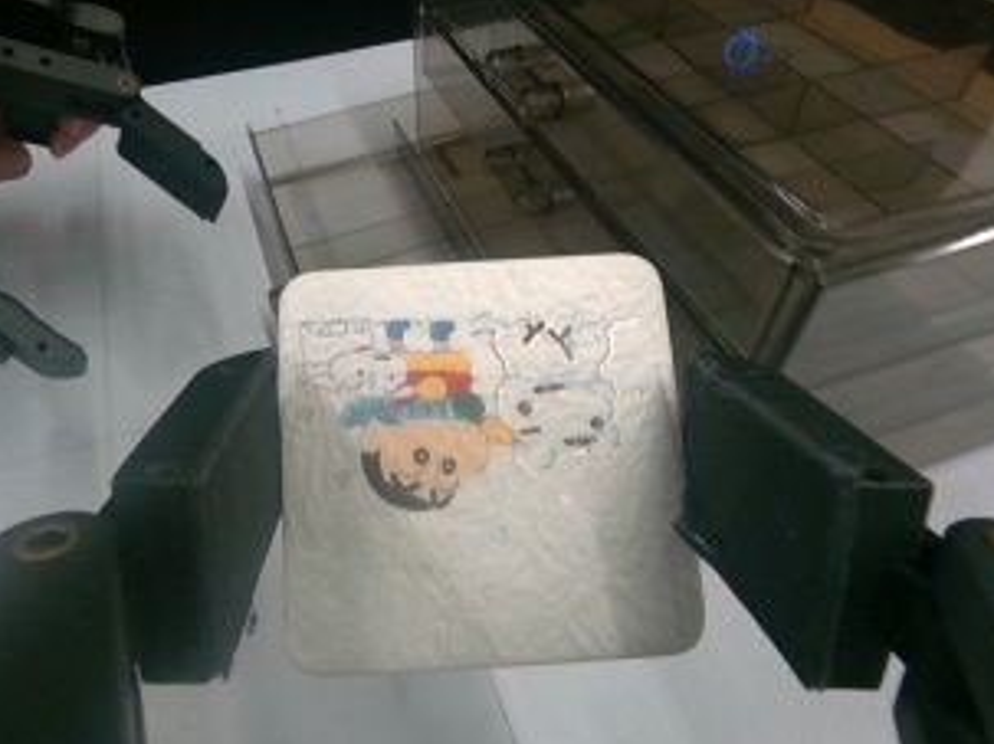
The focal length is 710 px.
To fit around the small card, the fingers should spread 5 cm.
The range from the camera to the small card is 9 cm.
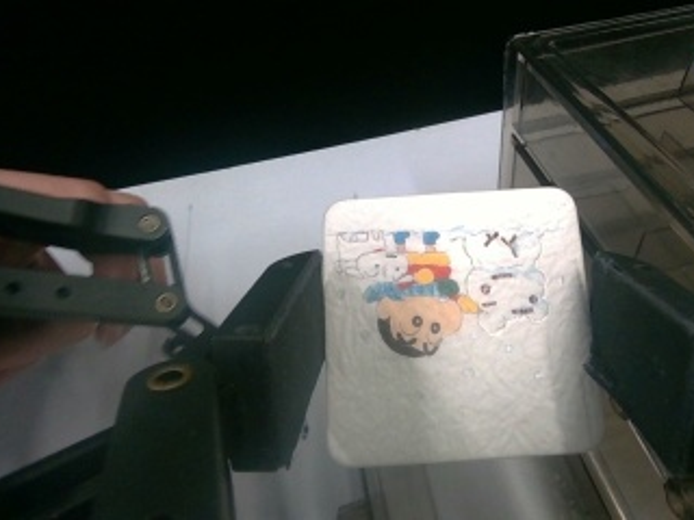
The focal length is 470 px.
To fit around the small white card, the fingers should spread 5 cm.
The range from the camera to the small white card is 9 cm.
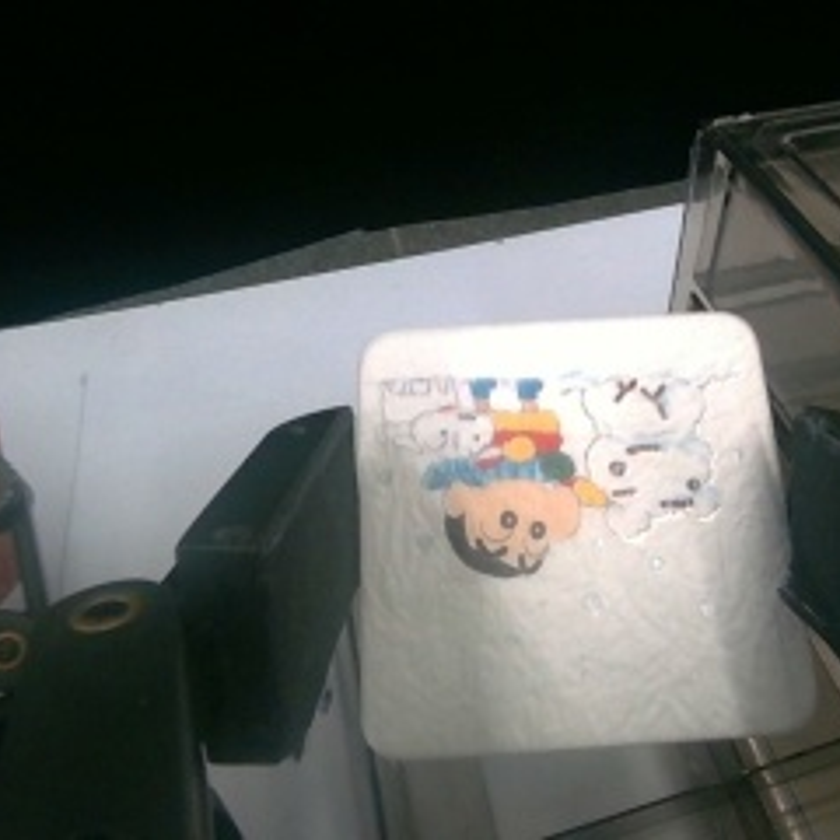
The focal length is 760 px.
The range from the camera to the small white card is 9 cm.
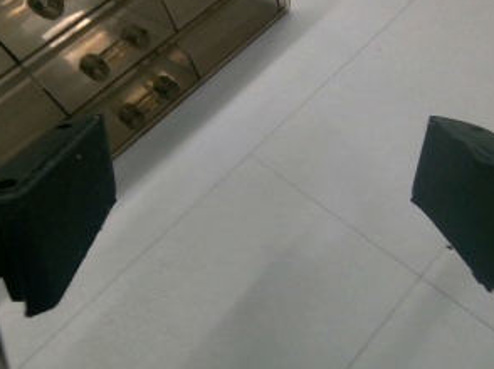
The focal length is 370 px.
The range from the camera to the drawer box at (78,69) is 16 cm.
